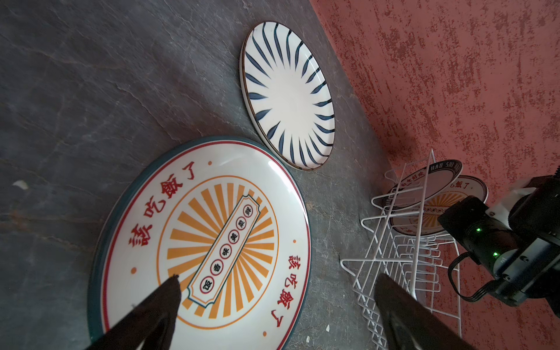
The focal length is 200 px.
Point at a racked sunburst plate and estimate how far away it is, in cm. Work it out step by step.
Pixel: (207, 220)
Edge pixels: (98, 243), (310, 243)
Span in the image = 310 - 98 = 212 px
Real span ≈ 19.4 cm
Depth = focal length * real span / span in the image = 200 * 19.4 / 212 = 18.3 cm
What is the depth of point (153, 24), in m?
0.18
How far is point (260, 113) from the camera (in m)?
0.24
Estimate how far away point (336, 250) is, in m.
0.34
